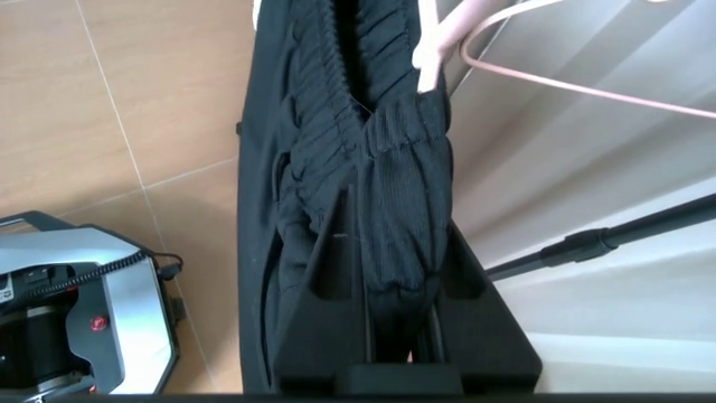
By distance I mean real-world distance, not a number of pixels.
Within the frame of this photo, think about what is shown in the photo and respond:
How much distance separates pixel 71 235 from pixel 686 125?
3.862 feet

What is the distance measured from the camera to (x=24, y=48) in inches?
45.19

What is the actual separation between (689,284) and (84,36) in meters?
1.759

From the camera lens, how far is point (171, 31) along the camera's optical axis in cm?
127.2

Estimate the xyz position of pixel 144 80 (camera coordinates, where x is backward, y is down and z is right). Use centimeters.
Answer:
(-120.0, -41.1, -71.3)

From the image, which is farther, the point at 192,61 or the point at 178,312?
the point at 192,61

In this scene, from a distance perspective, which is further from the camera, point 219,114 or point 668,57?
point 219,114

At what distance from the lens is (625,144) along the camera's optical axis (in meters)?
0.582

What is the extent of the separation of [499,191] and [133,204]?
104.9 centimetres

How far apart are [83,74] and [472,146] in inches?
49.19

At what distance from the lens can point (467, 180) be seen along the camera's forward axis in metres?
1.037

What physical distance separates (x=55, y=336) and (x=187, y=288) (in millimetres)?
319

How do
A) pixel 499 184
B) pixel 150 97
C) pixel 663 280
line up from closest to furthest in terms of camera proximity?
pixel 663 280
pixel 499 184
pixel 150 97

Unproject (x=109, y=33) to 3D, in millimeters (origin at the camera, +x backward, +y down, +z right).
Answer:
(-1230, -586, -858)

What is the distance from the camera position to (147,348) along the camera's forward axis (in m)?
0.747

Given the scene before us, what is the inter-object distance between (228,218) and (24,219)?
1.557ft

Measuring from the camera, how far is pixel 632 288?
708mm

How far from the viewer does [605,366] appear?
879 mm

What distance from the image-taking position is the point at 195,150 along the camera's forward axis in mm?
1157

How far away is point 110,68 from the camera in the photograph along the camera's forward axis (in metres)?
1.189

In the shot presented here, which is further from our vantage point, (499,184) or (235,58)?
(235,58)

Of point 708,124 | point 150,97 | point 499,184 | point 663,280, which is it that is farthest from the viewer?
point 150,97

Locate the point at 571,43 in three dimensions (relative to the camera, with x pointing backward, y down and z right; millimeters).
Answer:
(-586, -262, 354)
